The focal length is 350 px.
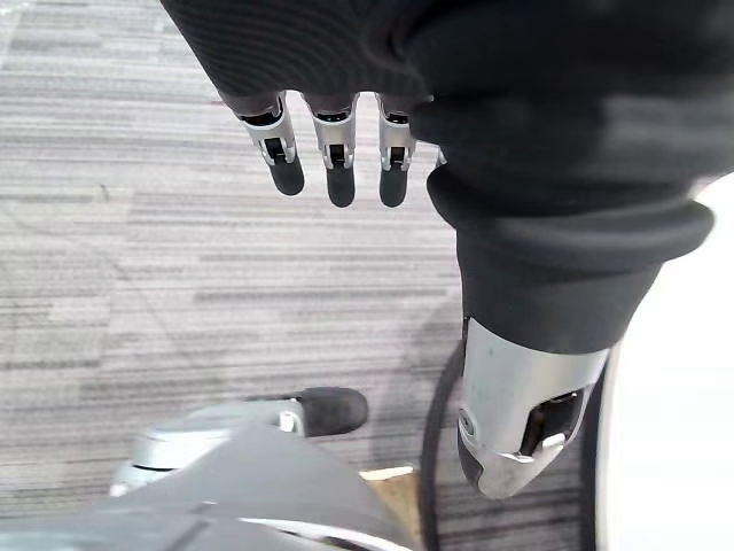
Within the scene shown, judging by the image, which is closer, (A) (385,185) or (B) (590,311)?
(B) (590,311)

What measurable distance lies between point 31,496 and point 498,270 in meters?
0.655

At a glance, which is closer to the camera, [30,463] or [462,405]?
[462,405]

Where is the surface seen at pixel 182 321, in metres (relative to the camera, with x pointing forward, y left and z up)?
(0.533, 0.298, -0.055)

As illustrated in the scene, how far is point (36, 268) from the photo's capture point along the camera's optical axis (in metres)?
0.526

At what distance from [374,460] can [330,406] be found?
0.338ft

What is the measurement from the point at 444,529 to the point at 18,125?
37.63 inches

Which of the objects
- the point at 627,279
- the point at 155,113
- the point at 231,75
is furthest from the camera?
the point at 155,113

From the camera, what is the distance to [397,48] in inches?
2.52

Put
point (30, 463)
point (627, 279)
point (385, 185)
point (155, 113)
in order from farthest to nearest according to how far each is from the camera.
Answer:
point (155, 113), point (30, 463), point (385, 185), point (627, 279)

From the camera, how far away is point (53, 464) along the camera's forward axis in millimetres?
452

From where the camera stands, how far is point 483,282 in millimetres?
76

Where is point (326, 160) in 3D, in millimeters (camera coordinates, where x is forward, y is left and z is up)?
(177, 26, 64)

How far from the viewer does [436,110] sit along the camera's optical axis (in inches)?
2.41

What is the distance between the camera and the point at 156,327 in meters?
0.525

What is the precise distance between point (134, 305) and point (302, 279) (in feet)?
0.827

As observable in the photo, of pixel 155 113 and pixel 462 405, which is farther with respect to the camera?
pixel 155 113

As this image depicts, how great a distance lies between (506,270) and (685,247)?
3.0 cm

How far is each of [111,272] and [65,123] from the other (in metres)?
0.305

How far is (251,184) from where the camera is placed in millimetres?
624

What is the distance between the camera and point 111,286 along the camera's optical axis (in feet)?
1.751

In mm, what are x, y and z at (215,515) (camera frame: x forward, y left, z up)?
(136, 64, -90)

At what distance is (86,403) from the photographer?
48.1 cm
